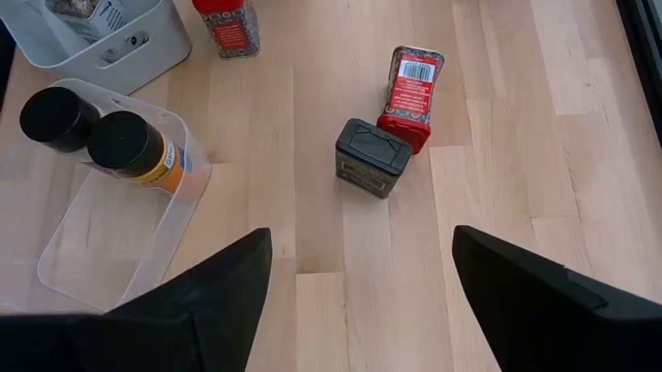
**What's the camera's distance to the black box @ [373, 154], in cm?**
about 26.8 centimeters

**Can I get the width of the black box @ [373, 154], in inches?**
about 2.2 inches

